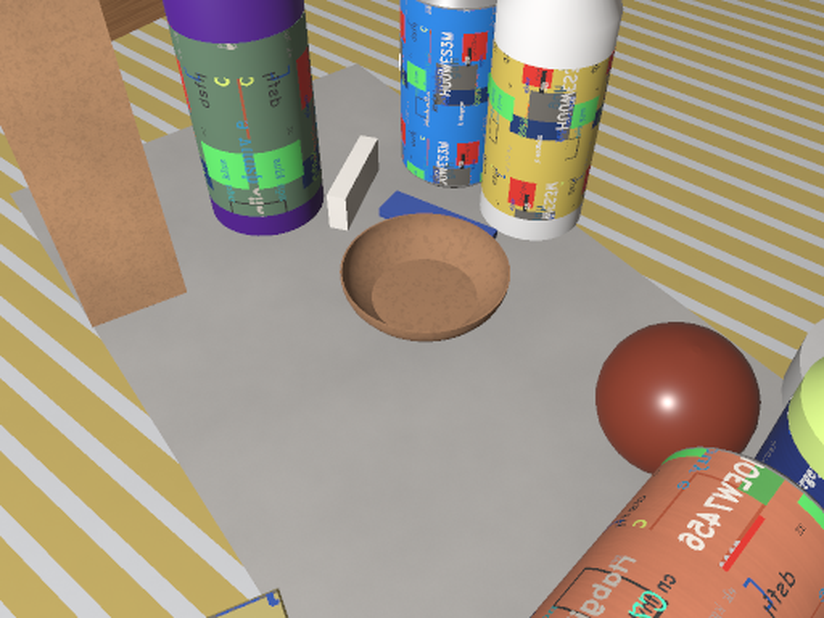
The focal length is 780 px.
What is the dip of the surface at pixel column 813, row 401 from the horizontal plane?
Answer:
55°
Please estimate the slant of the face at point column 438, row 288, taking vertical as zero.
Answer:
90°
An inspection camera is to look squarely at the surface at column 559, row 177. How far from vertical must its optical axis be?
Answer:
90°
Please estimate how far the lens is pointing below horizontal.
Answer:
47°
